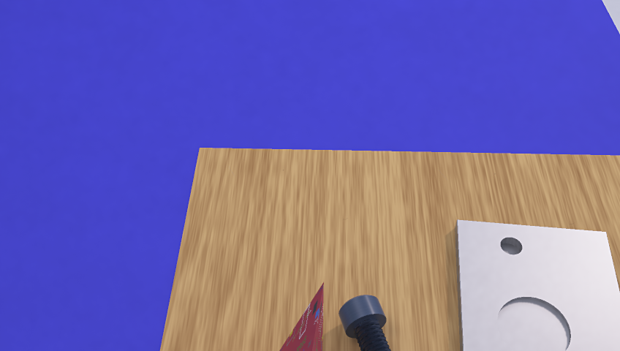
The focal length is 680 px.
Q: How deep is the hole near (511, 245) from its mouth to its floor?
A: 0.9cm
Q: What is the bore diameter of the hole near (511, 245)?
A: 1.7cm
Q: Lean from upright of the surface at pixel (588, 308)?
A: 90 degrees
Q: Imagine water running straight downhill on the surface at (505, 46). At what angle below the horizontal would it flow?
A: 0 degrees
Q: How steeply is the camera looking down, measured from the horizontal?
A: 48 degrees
